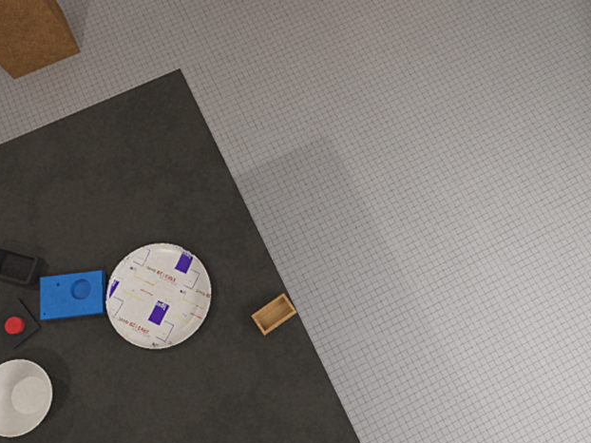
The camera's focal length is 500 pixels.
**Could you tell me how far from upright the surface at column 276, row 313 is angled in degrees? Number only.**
90

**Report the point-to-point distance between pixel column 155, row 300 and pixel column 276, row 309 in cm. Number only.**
27.9

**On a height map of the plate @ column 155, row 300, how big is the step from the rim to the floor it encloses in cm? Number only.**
1.7

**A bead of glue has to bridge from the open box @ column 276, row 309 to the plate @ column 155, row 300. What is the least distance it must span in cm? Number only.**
9.8

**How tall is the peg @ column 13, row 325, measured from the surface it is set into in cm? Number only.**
1.3

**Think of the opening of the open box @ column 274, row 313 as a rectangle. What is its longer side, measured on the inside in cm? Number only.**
7.8

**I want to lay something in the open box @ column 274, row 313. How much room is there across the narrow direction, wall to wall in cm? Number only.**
4.1

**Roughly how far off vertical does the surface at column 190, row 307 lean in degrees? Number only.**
90

